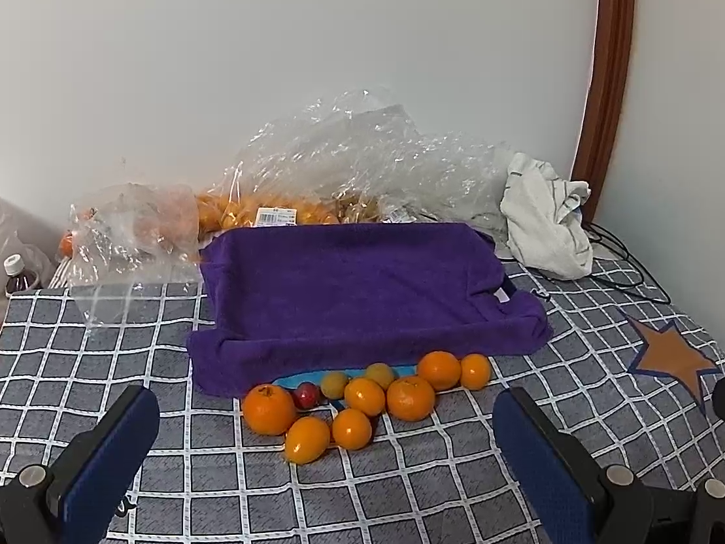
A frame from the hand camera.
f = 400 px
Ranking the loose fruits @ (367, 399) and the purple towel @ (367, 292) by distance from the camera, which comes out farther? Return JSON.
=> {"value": "purple towel"}
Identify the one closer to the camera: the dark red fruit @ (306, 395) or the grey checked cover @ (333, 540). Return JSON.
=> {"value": "grey checked cover"}
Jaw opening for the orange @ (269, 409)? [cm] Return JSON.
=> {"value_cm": 4.2}
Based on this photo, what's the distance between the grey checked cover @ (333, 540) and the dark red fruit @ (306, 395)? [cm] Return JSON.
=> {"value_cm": 12.7}
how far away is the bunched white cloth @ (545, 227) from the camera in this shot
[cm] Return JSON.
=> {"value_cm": 49.4}
